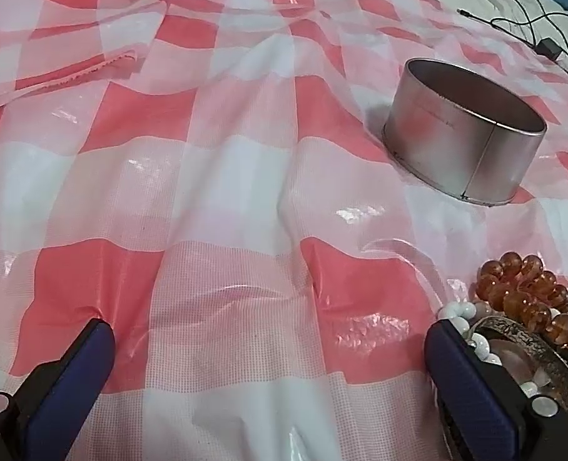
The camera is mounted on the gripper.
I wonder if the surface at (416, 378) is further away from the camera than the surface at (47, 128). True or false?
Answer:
false
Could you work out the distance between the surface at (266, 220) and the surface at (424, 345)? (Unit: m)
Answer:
about 0.074m
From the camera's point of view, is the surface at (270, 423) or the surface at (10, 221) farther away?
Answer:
the surface at (10, 221)
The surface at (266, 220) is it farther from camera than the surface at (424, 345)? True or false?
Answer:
true
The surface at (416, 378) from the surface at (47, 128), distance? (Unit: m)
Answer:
about 0.195m
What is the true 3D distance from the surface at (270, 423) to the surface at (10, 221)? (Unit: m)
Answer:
about 0.129m
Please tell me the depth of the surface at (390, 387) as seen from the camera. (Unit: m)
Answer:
about 0.110m
